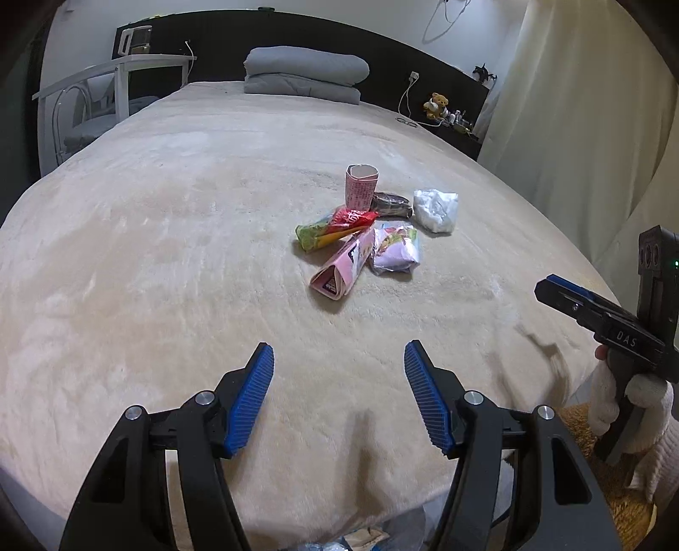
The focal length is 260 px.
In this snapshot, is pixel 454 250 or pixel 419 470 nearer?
pixel 419 470

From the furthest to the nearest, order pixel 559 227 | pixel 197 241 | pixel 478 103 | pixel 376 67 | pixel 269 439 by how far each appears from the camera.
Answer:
pixel 478 103, pixel 376 67, pixel 559 227, pixel 197 241, pixel 269 439

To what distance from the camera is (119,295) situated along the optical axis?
0.145 m

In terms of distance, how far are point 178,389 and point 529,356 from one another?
1.060 ft

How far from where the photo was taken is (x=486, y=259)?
12.39 inches

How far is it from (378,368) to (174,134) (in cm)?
51.9

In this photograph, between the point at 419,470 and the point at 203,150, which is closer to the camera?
the point at 419,470

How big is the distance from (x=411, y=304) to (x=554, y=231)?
80.9 centimetres

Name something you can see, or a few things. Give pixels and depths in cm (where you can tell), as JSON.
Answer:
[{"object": "pink carton", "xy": [340, 271], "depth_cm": 18.5}, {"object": "pink paper cup", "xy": [361, 186], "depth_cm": 24.9}, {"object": "white crumpled tissue", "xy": [436, 210], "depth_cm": 27.9}, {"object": "clear trash bag", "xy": [361, 541]}, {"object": "pale wrapper", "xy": [394, 252], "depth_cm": 23.1}, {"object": "dark wrapper", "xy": [392, 204], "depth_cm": 29.3}]

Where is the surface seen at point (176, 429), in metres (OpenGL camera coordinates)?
(-0.053, -0.047, -0.062)

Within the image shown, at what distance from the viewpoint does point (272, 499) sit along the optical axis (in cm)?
10.4

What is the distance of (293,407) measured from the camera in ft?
0.473

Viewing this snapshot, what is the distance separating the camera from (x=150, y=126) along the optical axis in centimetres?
40.0

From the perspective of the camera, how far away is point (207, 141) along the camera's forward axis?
349 mm

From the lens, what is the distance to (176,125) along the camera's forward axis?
1.347ft

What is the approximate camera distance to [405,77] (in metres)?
1.491

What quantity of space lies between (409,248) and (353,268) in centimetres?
6.7

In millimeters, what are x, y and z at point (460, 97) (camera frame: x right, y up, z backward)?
(1033, 1606, -1670)
